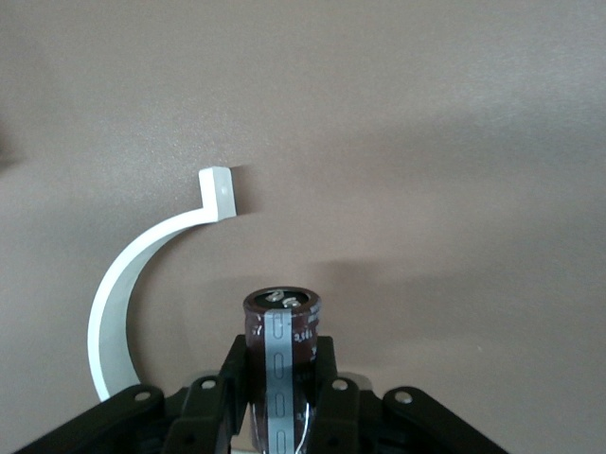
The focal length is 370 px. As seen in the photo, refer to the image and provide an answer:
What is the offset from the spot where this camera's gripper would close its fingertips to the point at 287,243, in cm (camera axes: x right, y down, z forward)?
(0.0, -5.6, 3.0)

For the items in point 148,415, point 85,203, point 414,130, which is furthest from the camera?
point 85,203

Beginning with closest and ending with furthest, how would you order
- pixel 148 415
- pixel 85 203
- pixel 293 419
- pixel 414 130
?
1. pixel 148 415
2. pixel 293 419
3. pixel 414 130
4. pixel 85 203

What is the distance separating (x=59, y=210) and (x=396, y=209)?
185 millimetres

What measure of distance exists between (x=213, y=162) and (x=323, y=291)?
90 millimetres

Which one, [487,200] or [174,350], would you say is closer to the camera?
[487,200]

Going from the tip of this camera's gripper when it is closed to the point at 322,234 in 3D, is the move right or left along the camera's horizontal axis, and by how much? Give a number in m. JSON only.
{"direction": "right", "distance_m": 0.019}

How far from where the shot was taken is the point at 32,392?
0.756ft

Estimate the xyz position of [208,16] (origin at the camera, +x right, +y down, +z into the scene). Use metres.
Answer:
(-0.047, -0.104, 0.176)

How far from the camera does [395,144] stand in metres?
0.179

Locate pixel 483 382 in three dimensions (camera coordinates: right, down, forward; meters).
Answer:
(0.097, 0.083, 0.199)

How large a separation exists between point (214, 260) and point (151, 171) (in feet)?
0.189

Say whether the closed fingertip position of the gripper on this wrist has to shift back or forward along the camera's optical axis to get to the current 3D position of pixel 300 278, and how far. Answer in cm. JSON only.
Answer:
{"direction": "forward", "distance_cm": 3.4}

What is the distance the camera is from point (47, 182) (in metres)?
0.202

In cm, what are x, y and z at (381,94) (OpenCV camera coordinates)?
(3.6, -6.6, 17.6)

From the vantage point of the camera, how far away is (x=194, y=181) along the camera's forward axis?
0.193m

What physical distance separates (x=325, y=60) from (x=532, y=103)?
99 mm

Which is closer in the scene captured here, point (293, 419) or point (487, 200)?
point (293, 419)

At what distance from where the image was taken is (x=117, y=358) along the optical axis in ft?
0.673

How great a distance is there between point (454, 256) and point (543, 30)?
4.34 inches

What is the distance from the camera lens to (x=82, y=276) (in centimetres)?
21.1

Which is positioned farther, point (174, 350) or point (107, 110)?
point (174, 350)

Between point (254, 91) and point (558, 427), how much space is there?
243 mm

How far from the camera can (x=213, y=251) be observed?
200mm

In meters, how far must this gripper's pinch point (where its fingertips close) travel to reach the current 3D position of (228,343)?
0.057

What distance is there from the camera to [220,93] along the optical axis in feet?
0.600

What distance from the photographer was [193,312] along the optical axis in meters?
0.208
